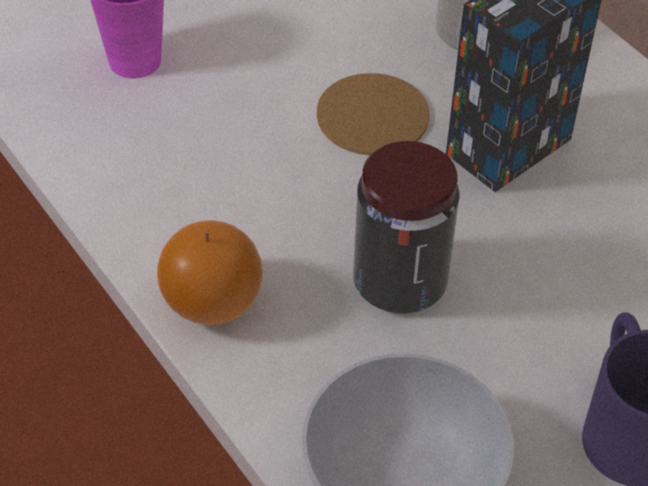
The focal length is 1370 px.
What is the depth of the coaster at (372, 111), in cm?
125.6
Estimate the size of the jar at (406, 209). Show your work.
Actual span: about 13.6 cm
Opposite edges: (401, 313), (410, 141)
Span in pixels = sqrt((410 - 401)^2 + (313 - 141)^2) = 172 px
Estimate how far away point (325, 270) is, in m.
1.089
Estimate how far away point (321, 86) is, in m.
1.226
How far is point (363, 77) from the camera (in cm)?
122.9
